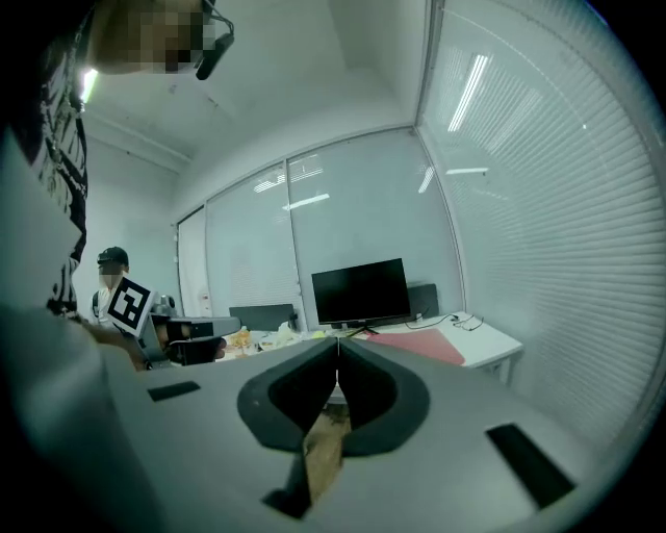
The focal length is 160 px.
depth to pixel [427, 307] (cm)	100.4
pixel [435, 167] distance from lens (cm)	102.2
measured distance pixel [406, 174] to pixel [360, 233] (cm)	61.6
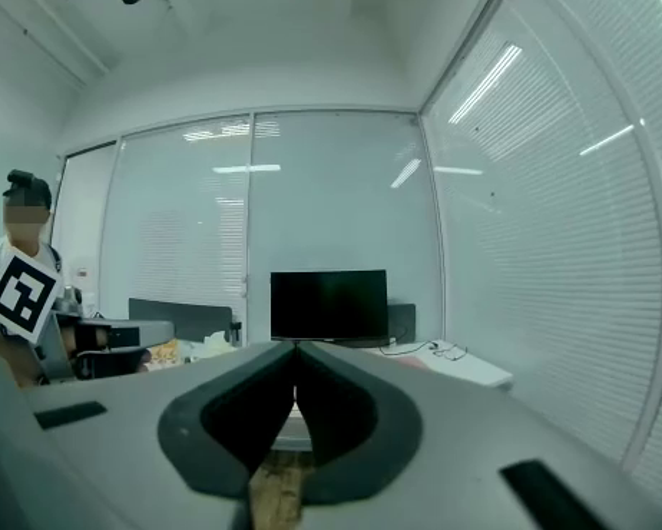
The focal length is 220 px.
depth to pixel [98, 158] (cm)	117.1
pixel [432, 257] distance from lens (cm)	138.9
measured distance pixel [301, 95] to pixel [432, 257] (cm)	150.1
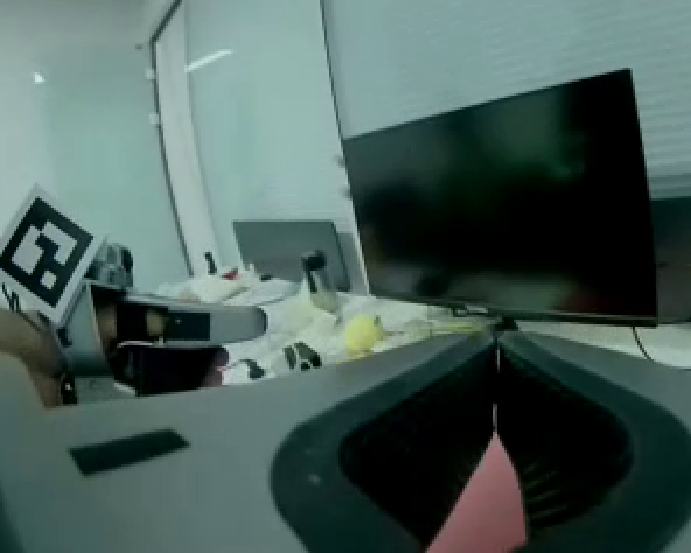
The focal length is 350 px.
depth to pixel [271, 176] (cm)	139.4
pixel [500, 143] distance from lens (cm)	46.6
measured distance pixel [334, 222] to pixel [271, 176] (cm)	40.4
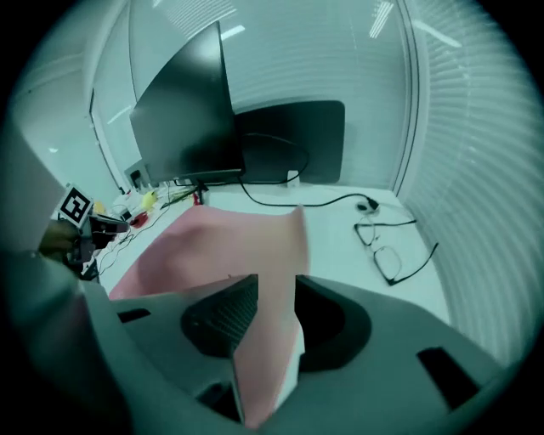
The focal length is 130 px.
depth to pixel [376, 266] (cm)	18.6
pixel [343, 256] distance from lens (cm)	21.7
measured distance pixel [376, 266] to pixel [343, 256] (cm)	6.3
